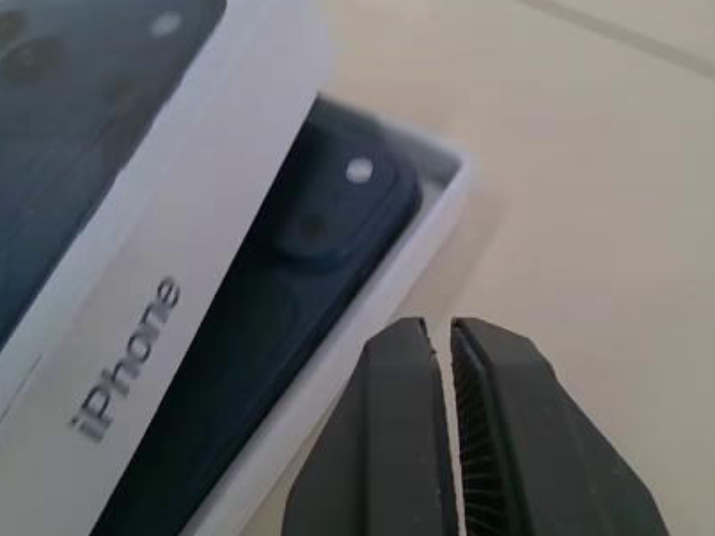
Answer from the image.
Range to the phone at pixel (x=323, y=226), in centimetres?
The phone at pixel (x=323, y=226) sits about 15.7 cm away.
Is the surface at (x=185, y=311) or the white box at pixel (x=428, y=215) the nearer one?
It looks like the surface at (x=185, y=311) is nearer.
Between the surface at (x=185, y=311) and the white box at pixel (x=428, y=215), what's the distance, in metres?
The distance is about 0.069 m.
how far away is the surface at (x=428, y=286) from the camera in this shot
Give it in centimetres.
17.5 cm or so.
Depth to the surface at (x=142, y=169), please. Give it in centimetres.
I'd estimate 12.2 cm.
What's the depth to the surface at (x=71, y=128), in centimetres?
Its depth is about 13.9 cm.
